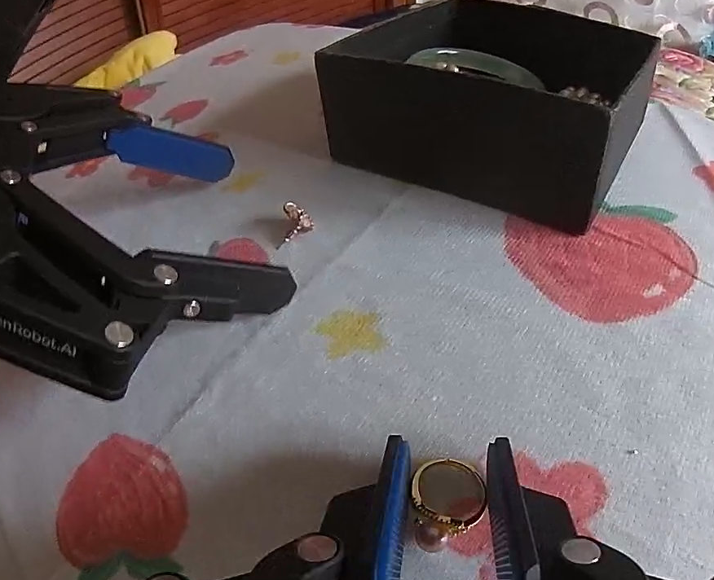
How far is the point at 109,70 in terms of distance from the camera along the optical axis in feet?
1.922

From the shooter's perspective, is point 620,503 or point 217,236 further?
point 217,236

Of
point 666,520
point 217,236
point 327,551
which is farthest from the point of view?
point 217,236

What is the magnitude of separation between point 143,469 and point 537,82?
0.238 metres

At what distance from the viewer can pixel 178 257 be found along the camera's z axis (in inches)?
5.44

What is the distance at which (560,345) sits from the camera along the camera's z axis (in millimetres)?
148

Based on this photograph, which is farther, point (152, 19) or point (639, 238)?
point (152, 19)

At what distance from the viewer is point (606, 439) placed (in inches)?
4.87

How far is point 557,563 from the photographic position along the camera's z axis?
2.54 inches

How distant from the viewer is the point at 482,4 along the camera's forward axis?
25.6 centimetres

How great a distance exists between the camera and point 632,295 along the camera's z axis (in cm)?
15.9

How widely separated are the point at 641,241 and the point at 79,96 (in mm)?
244

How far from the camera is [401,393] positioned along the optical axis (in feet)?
0.474

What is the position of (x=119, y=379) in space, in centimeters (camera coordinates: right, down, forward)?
(-5.8, 2.0, 11.0)

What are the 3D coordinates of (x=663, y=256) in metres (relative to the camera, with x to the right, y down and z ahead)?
(0.119, -0.015, 0.171)

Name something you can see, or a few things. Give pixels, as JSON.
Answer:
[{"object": "gold ring", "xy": [447, 490]}]

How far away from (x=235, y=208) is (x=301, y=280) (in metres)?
0.063

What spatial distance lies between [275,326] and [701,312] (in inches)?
5.96
